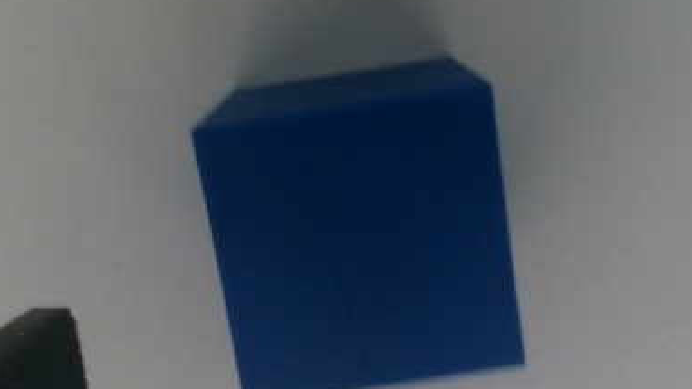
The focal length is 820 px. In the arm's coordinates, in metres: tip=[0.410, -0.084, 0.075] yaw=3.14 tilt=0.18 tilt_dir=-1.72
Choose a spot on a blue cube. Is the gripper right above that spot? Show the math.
Blue cube: pixel (363, 245)
Spot straight below the gripper: (397, 299)
Gap right in the picture ≈ -0.005 m
Gap up in the picture ≈ 0.010 m
Picture right, in the arm's axes = (cos(yaw), sin(yaw)) = (cos(3.14), sin(3.14)) = (-1.000, 0.002)
Picture up, in the arm's axes = (-sin(yaw), cos(yaw)) = (-0.002, -1.000)
Move = gap right · picture right + gap up · picture up = -0.005 · (-1.000, 0.002) + 0.010 · (-0.002, -1.000) = (0.005, -0.010) m
New position = tip + move = (0.410, -0.084) + (0.005, -0.010) = (0.415, -0.094) m
Length of the move = √(0.005² + (-0.010)²) = 0.011 m
Lined up (within 0.02 m)? 0.011 < 0.02, so yes
